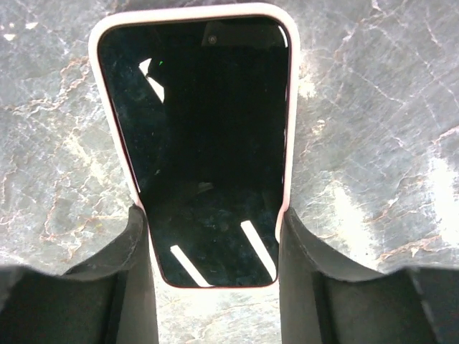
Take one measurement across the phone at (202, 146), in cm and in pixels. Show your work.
Actual span ≈ 7.7 cm
Edges: (116, 149), (293, 143)
Span in pixels = √((293 - 116)² + (149 - 143)²) = 177 px
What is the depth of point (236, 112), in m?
0.114
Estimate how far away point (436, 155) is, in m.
0.135
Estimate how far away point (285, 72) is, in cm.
10.6
